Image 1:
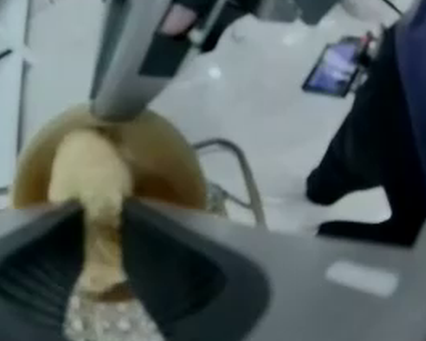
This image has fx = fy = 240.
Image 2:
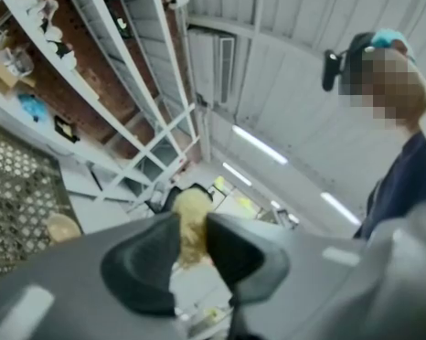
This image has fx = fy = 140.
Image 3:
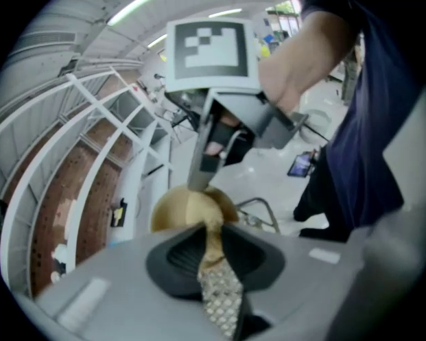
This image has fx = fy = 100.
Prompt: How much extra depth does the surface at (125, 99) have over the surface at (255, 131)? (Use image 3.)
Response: The surface at (125, 99) sits 117 cm further back.

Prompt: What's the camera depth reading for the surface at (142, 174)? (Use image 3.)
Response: It's 157 cm away.

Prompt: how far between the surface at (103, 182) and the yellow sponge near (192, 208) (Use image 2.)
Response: Best guess: 206 cm.

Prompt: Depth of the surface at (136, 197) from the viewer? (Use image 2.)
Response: 227 cm.

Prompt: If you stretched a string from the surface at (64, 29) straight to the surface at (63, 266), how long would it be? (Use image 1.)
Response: roughly 166 cm

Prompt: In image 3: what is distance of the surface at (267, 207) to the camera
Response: About 31 cm from the camera.

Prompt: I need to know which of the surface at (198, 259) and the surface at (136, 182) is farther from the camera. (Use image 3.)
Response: Farther: the surface at (136, 182)

